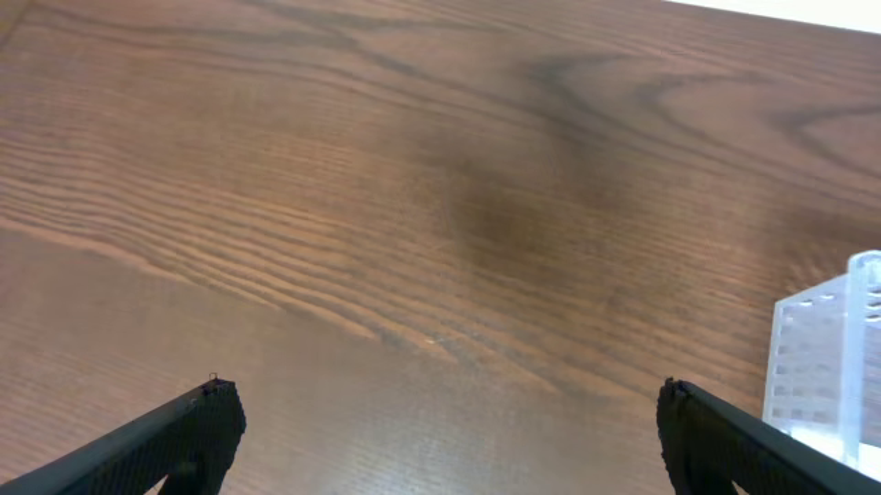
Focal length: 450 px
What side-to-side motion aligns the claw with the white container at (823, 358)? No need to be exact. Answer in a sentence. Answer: Lining my fingers up with the white container at (823, 358) takes a sideways move of 21 cm right.
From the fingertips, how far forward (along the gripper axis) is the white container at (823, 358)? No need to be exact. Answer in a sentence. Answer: Along the tool axis, the white container at (823, 358) sits beyond the tool tip by 12 cm.
